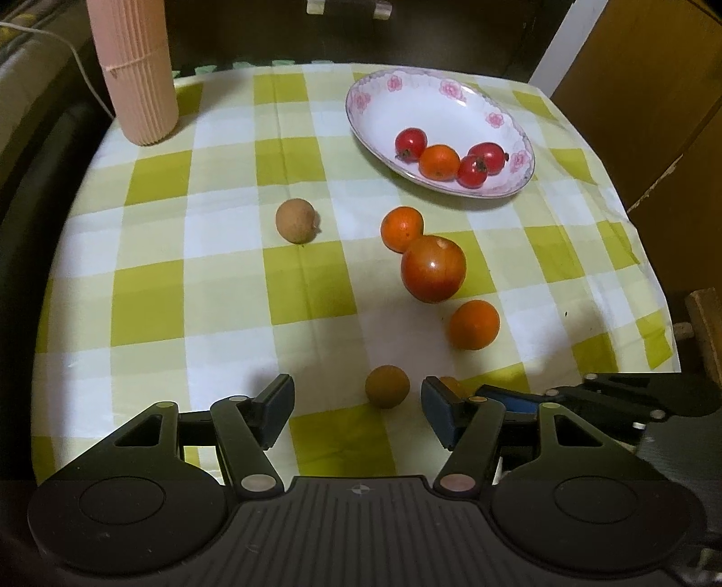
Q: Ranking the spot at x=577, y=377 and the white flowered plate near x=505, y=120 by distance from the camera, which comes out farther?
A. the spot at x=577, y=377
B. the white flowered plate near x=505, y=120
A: B
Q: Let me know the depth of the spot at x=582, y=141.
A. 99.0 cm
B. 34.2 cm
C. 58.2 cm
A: B
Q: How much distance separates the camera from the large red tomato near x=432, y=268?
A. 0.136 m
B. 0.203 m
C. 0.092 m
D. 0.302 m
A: B
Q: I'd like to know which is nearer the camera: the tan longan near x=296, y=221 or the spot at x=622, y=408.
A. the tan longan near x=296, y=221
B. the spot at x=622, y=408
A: B
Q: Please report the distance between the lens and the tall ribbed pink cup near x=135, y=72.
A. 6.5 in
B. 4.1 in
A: A
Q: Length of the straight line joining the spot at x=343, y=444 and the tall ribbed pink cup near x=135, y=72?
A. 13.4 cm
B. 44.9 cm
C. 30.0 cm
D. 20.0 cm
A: C
